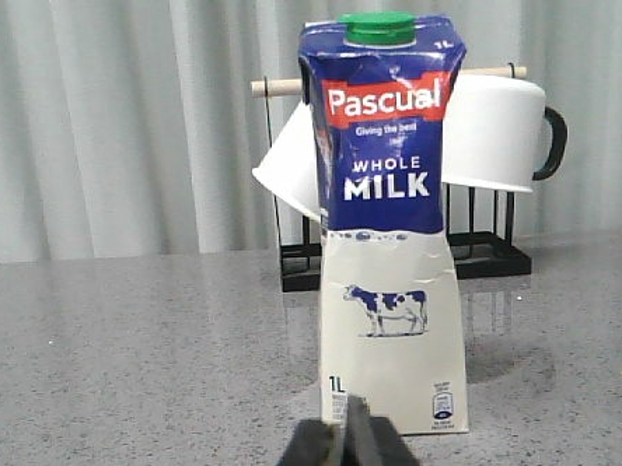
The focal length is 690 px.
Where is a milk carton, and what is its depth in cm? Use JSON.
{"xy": [378, 70], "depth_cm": 29.2}
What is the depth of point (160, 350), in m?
0.489
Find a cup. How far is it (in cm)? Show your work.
Location: (495, 112)
Edge pixels: (498, 190), (511, 78)
Size in pixels = √((511 - 498)² + (190 - 78)²) = 113 px
Physical size ≈ 8.7 cm
Depth = focal length × physical size / size in pixels = 690 × 8.7 / 113 = 53.1 cm
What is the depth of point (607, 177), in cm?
78.1
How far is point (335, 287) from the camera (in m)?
0.317
